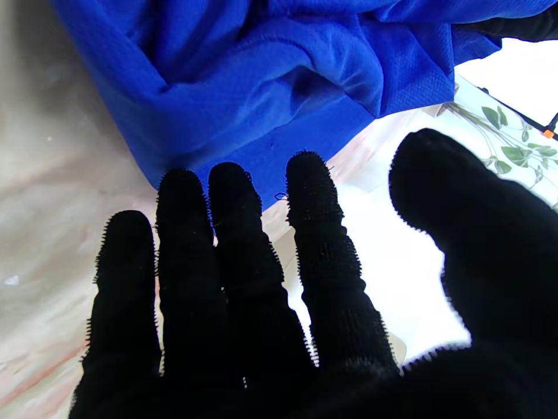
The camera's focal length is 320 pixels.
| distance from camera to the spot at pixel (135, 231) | 4.2 inches. |
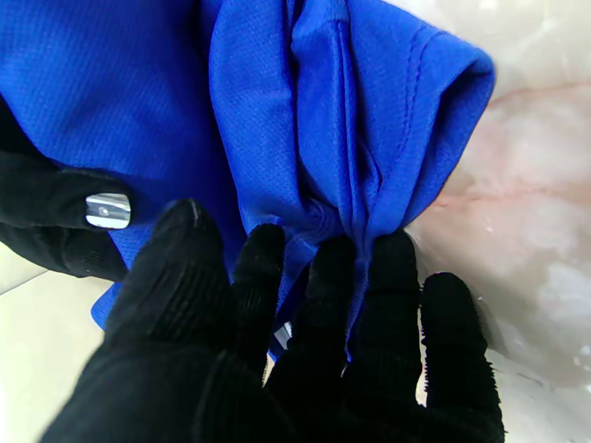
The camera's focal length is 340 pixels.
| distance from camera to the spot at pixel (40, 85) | 4.1 inches. |
